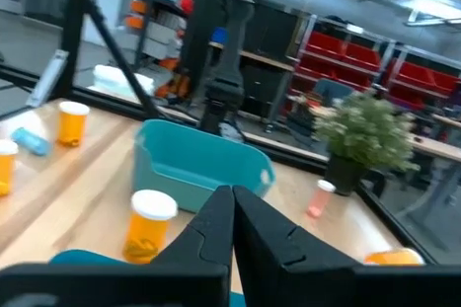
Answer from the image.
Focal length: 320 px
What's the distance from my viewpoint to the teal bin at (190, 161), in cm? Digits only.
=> 54.8
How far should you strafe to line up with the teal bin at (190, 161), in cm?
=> 2.7 to the left
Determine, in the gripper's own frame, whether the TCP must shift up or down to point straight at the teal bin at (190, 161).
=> down
